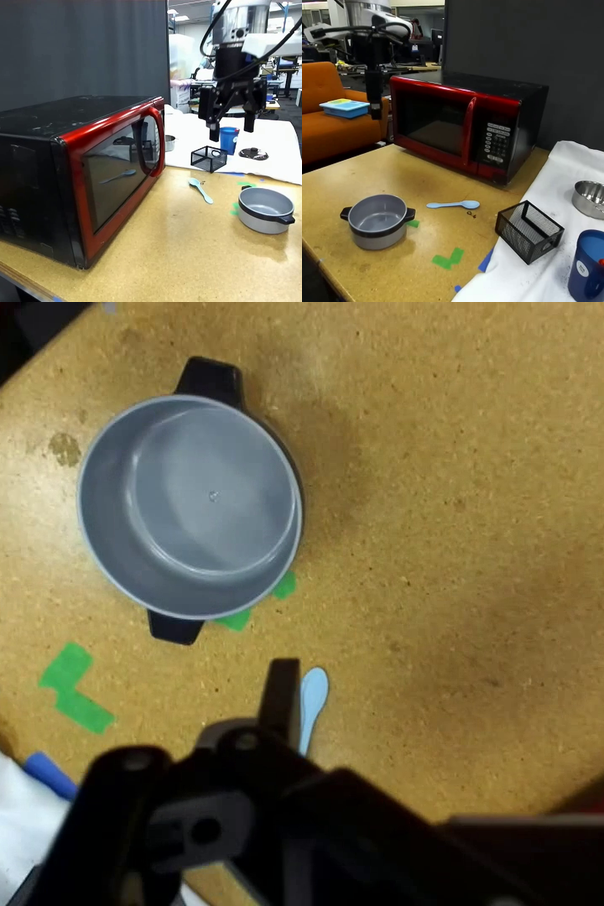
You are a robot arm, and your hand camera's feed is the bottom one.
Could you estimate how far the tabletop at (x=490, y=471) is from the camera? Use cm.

roughly 37.2 cm

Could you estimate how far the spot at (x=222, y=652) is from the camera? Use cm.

roughly 42.6 cm

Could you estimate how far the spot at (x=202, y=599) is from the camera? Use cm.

roughly 39.7 cm

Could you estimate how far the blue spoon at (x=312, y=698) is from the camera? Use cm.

roughly 43.0 cm

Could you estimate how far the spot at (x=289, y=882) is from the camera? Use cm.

roughly 9.9 cm

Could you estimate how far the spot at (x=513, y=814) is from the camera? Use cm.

roughly 45.0 cm

